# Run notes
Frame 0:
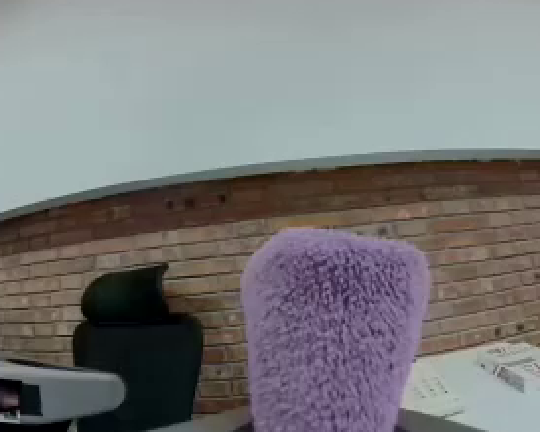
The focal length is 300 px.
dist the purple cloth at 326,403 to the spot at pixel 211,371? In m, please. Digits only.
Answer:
1.029
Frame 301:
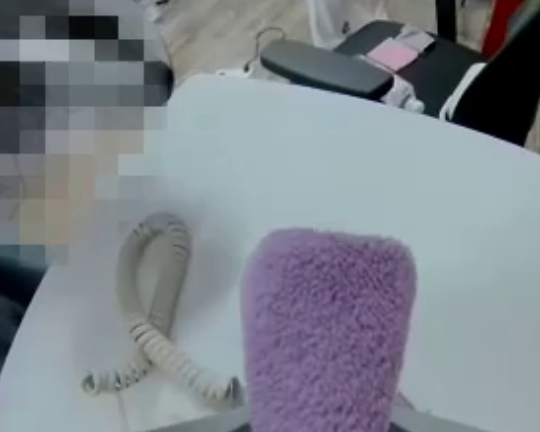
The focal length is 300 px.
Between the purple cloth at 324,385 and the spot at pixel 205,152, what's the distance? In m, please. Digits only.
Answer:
0.233
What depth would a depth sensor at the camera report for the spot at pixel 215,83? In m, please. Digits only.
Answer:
0.310
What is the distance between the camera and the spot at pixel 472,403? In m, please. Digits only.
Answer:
0.119
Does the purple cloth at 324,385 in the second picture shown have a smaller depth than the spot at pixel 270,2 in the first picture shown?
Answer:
Yep.
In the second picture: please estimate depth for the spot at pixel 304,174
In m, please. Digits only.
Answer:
0.222
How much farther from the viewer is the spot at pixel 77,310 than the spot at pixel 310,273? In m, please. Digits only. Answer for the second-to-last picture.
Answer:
0.988
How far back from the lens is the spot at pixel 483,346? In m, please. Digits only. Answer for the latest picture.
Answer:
0.132
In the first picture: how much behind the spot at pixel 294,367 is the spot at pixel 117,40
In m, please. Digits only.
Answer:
1.024
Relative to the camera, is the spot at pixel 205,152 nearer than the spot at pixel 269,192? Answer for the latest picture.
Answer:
Nope.
